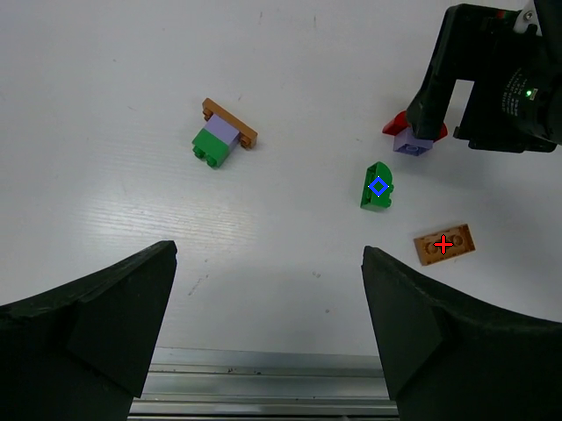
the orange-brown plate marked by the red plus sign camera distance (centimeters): 39.0
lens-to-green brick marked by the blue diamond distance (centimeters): 36.0
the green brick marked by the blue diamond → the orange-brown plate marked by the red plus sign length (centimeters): 10.9
